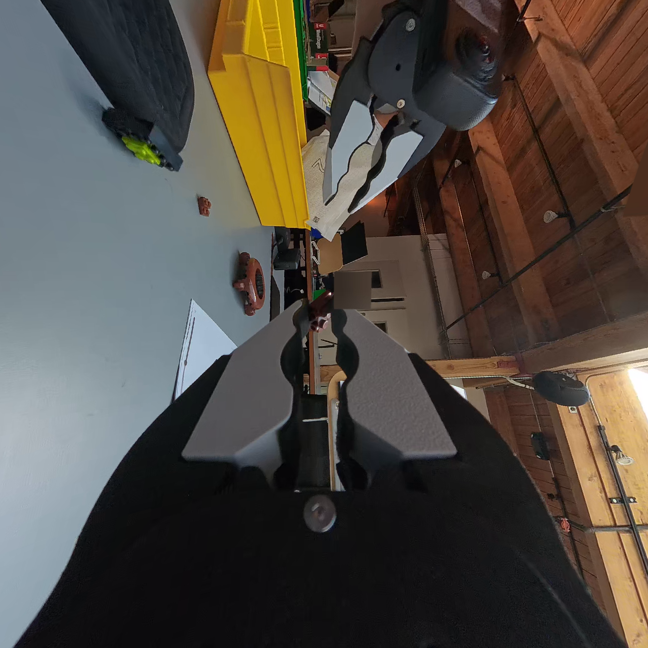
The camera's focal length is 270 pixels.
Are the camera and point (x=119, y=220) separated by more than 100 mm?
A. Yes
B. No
A.
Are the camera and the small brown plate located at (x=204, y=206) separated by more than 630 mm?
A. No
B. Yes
A.
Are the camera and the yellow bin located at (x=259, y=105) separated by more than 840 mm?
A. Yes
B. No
B.
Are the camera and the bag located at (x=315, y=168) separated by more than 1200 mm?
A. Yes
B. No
B.
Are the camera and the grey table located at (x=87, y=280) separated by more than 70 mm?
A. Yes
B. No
A.
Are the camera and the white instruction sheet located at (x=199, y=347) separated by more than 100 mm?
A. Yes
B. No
A.
